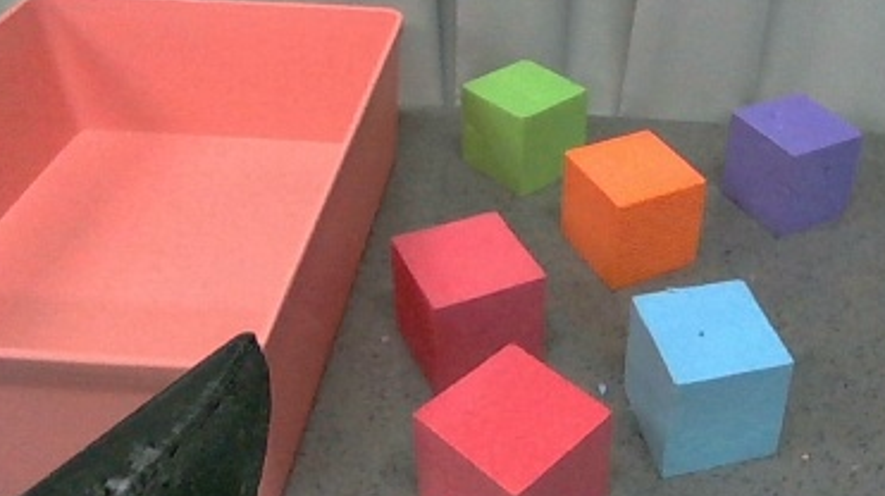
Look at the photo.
Input: With pixel x increasing to the right, is the resting block seen at (x=633, y=196)'s x-coordinate minus the image centre's x positive or negative?
A. negative B. positive
Output: B
Input: From the camera's view, which side of the purple cube seen at (x=793, y=153) faces away from the resting block seen at (x=633, y=196), right or left, so a sideways reach there won't hit the resting block seen at (x=633, y=196)?
A. right B. left
Output: A
Input: Suppose a robot drags the purple cube seen at (x=793, y=153) a little to the right. Relative to the image, is that toward the centre or away from the centre?
A. toward the centre B. away from the centre
Output: B
